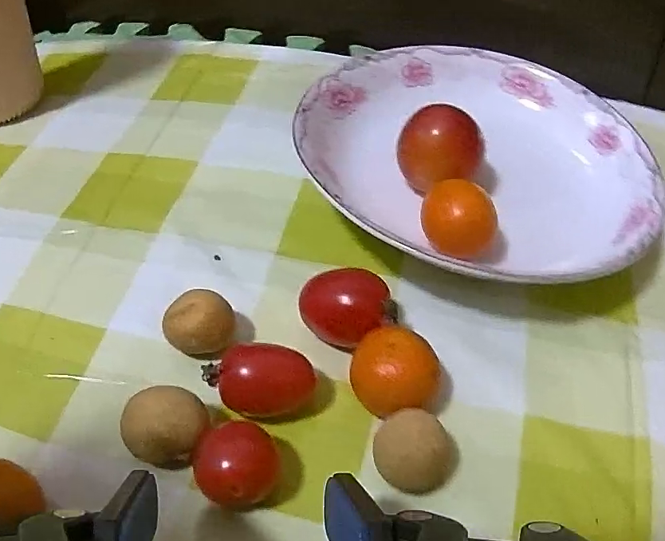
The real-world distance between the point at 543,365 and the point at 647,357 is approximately 5.3 centimeters.
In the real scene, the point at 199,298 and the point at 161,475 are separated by 6.7 centimeters, point to point.
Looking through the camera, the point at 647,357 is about 23.2 centimeters away.
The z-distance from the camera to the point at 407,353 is 20.1 centimeters.
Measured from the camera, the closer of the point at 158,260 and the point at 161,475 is the point at 161,475.
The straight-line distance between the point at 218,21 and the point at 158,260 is 24.1 centimeters.
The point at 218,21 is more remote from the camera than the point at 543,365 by 18.7 centimeters.
